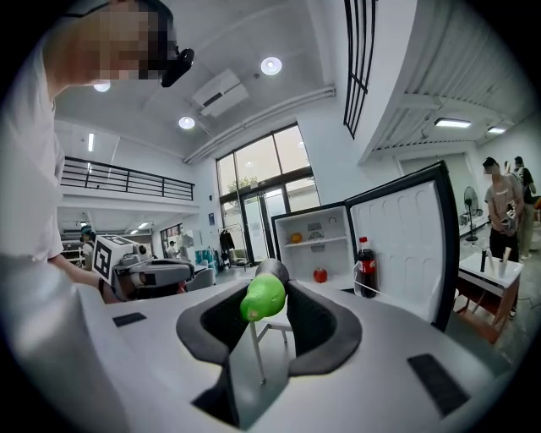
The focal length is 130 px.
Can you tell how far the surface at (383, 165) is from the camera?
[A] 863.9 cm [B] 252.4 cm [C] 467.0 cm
[B]

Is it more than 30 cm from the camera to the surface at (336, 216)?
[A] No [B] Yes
[B]

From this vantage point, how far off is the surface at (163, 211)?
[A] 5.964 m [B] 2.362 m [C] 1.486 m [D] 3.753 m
[D]

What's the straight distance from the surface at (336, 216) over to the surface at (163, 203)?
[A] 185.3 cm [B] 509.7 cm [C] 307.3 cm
[B]

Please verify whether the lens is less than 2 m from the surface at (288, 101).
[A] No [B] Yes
[A]

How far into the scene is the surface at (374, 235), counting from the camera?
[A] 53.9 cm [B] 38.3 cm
[B]

